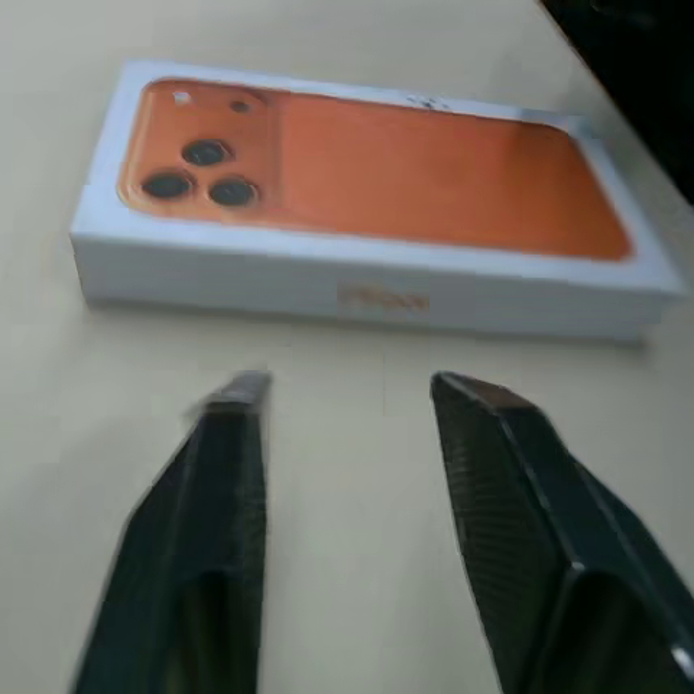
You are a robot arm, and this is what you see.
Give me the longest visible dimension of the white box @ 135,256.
Roughly 189mm

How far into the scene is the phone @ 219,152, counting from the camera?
Roughly 186mm

